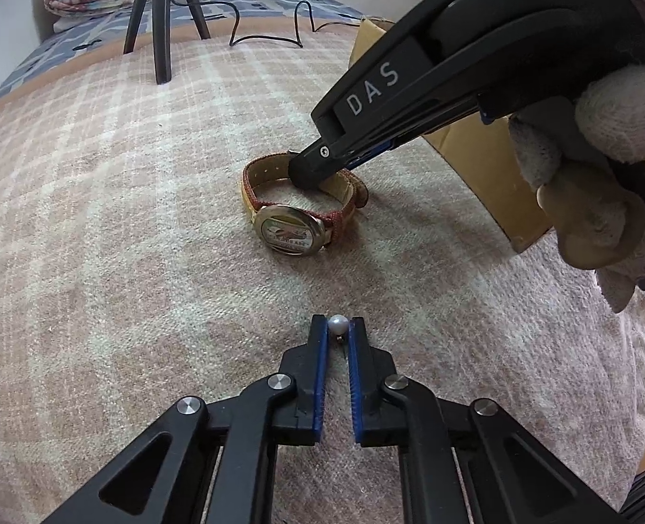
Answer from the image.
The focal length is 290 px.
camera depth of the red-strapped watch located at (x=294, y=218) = 12.2 cm
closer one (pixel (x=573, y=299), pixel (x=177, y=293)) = Pixel (x=177, y=293)
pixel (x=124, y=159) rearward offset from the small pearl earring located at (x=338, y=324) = 3.1 cm
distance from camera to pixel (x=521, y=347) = 13.1 cm
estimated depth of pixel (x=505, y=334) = 13.4 cm
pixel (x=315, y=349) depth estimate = 9.7 cm
